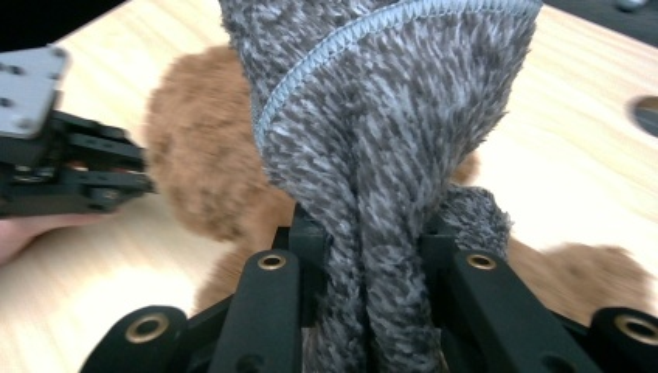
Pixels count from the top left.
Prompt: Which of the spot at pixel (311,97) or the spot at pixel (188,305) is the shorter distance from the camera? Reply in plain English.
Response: The spot at pixel (311,97) is the nearer one.

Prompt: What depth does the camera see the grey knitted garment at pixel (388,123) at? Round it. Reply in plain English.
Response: It's 7 centimetres away.

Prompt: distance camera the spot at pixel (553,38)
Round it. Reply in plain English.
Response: Depth: 35 centimetres.

